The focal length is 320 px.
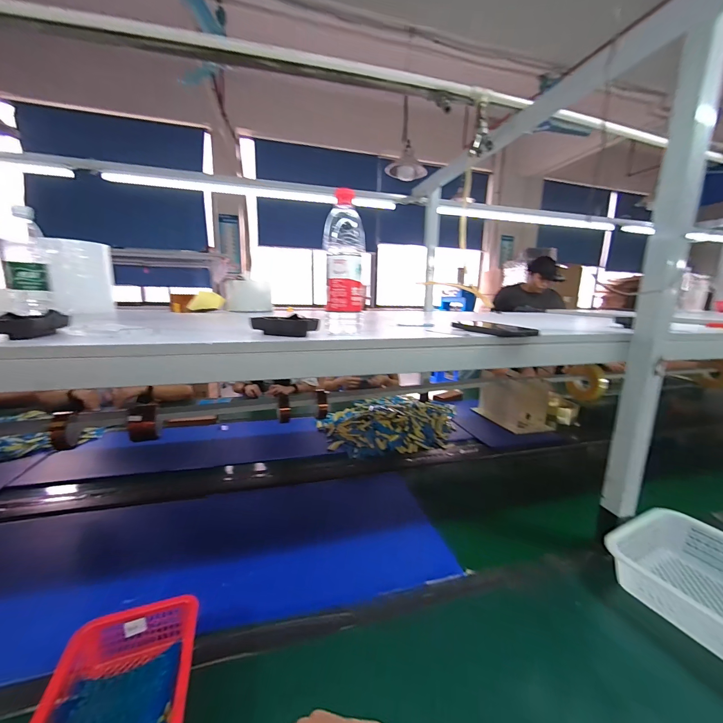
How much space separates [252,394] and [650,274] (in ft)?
5.008

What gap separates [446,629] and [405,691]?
0.357ft

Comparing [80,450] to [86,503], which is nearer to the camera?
[86,503]

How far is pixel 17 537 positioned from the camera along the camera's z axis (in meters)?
0.718

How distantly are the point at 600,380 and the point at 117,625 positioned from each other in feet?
5.929

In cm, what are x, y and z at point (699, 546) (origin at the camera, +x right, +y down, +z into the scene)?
(71.2, 39.0, 67.6)

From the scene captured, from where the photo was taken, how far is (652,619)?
0.568m

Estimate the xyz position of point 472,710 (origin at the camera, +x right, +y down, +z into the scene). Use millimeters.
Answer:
(154, 486, 448)

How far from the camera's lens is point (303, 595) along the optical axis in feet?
2.058

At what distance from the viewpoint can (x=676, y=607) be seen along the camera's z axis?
1.818 ft

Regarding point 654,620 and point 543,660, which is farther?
point 654,620

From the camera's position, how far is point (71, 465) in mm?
1016

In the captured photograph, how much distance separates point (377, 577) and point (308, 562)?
0.150 m

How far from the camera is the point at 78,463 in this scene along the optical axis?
40.50 inches

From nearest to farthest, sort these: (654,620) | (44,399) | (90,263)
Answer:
(654,620), (90,263), (44,399)

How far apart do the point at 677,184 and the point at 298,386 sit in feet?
5.310

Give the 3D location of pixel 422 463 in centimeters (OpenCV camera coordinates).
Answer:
(20.0, 33.7, 105.9)

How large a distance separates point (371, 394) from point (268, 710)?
4.190ft

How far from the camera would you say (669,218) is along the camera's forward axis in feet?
1.865

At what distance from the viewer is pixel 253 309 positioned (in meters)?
1.194

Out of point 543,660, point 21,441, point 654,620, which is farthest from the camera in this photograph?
point 21,441

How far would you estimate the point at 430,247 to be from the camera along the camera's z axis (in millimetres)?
1449
